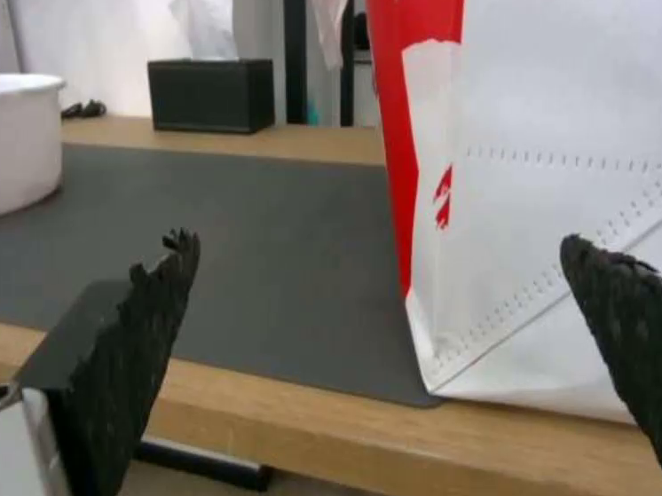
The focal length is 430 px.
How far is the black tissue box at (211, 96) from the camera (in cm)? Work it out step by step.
Physical span ~ 22.9 cm
Edges: (151, 96), (273, 96)
Apparent span = 273 - 151 = 122 px
Depth = focal length * physical span / apparent span = 430 * 22.9 / 122 = 80.7 cm
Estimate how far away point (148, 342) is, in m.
0.100
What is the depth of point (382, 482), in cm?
24.3
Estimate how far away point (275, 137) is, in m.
0.783
